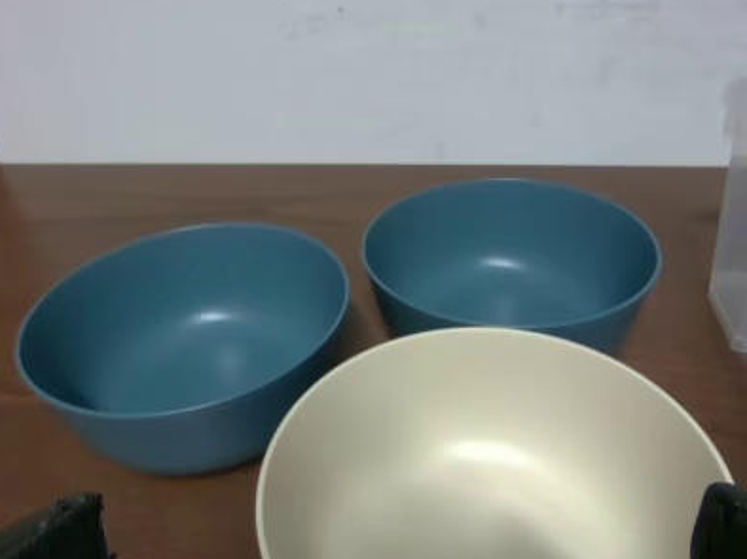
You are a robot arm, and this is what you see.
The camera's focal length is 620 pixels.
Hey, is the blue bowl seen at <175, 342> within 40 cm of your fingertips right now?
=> yes
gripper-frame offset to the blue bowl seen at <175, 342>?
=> 13.5 cm left, 12.4 cm down, 27.1 cm forward
